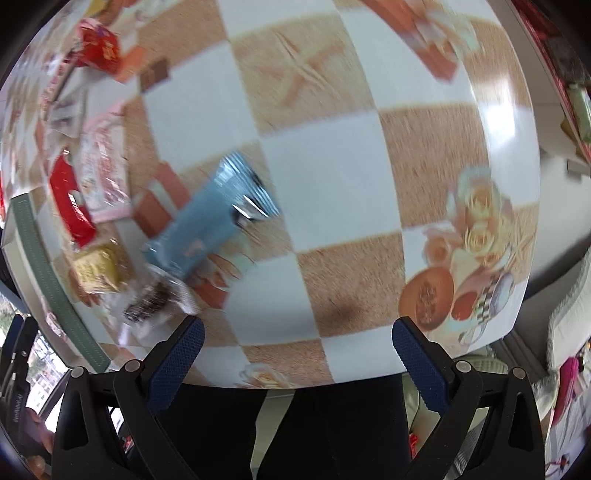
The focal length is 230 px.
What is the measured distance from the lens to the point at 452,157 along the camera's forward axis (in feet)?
0.317

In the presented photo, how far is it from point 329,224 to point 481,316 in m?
0.144

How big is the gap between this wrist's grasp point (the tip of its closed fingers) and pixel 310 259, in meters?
0.033

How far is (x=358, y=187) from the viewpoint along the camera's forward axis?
0.366 ft

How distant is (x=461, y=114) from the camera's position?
85mm

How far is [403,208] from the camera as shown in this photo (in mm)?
113

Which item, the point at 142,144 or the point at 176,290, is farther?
the point at 176,290

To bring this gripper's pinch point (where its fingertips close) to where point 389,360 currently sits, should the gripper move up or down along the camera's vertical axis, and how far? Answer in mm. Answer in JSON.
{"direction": "down", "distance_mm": 52}

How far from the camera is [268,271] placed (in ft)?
0.446

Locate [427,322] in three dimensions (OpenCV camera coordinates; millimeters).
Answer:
(94, 51, 139)

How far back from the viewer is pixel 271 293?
5.60 inches

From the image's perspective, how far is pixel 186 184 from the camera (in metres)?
0.117

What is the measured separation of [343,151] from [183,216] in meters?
0.091

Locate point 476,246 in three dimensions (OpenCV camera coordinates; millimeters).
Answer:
(114, -3, 112)

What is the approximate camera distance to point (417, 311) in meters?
0.138

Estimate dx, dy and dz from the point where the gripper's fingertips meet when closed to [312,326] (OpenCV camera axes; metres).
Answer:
(0.009, 0.015, 0.021)

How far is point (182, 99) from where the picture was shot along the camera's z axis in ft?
0.313

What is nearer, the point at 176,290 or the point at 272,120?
the point at 272,120

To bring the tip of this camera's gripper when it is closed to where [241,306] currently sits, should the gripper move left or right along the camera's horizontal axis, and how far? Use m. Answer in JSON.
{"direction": "left", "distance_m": 0.040}

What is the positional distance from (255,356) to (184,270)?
0.092 metres

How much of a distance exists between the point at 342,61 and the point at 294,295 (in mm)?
139

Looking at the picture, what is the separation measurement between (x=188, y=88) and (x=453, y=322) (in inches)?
9.25

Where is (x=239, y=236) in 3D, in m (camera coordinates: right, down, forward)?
(-0.034, -0.009, 0.128)

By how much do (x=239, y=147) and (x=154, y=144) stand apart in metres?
0.058

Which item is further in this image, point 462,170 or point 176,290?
point 176,290
